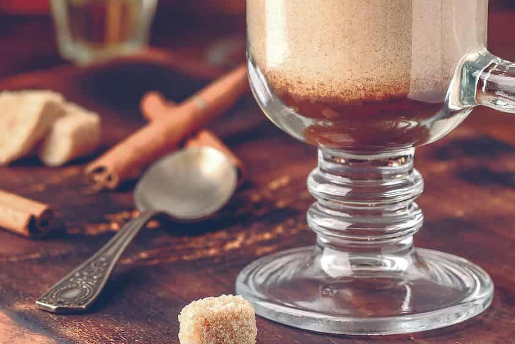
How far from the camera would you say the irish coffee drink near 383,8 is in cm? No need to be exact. 53 centimetres
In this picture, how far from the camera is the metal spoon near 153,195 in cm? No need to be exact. 60 centimetres
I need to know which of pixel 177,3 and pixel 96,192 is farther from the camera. Pixel 177,3
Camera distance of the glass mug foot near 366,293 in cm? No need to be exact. 55 centimetres
